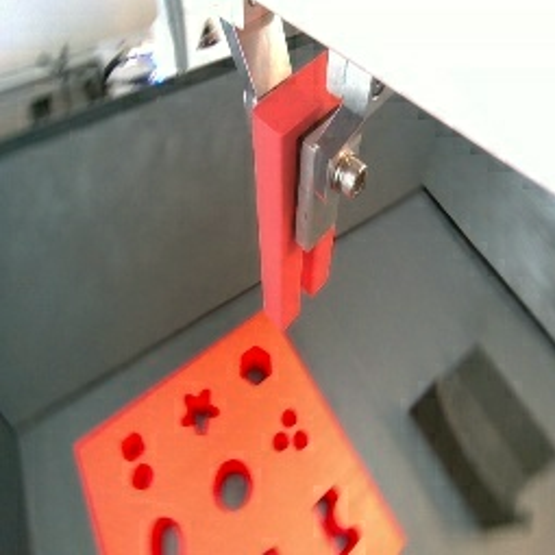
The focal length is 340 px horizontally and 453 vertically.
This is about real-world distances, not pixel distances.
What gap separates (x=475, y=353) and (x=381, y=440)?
0.477 ft

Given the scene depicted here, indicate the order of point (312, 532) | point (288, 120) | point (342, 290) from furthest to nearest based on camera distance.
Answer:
point (342, 290) > point (312, 532) > point (288, 120)

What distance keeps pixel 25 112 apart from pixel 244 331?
0.60 m

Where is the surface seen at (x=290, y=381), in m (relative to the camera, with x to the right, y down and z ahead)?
(0.014, 0.086, 0.375)

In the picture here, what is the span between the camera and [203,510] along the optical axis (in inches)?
12.43

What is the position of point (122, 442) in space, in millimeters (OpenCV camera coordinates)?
(-155, 125, 337)

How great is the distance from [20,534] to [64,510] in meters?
0.04

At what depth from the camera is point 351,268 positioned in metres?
0.51

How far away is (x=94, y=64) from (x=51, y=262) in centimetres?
48.9

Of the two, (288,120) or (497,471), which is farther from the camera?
(497,471)

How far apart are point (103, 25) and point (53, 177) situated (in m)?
0.52

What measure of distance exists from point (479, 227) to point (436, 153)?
4.64 inches

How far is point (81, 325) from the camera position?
15.40 inches

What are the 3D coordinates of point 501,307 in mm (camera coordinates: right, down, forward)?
(324, 33, 494)

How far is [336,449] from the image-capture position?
1.137 feet

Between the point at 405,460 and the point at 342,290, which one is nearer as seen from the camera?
the point at 405,460

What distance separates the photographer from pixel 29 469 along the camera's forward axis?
366 millimetres

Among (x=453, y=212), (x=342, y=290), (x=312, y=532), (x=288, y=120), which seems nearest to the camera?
(x=288, y=120)

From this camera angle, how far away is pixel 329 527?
344 mm

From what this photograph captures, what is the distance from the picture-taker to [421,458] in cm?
39.7

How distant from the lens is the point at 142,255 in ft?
1.34

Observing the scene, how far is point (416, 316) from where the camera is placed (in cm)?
47.9

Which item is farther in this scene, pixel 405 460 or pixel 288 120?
pixel 405 460
